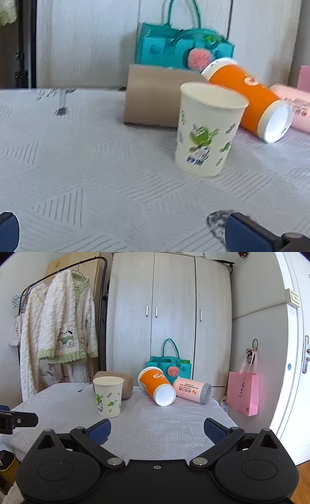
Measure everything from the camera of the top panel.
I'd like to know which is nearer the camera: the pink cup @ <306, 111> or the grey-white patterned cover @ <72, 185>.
The grey-white patterned cover.
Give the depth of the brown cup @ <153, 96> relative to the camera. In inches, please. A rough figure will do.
15 in.
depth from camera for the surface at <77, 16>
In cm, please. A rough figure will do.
101 cm.
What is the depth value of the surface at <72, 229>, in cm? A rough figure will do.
23 cm.
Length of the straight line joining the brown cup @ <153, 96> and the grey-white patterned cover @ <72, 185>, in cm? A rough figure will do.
16 cm.
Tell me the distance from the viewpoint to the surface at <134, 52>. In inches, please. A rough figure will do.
44 in.
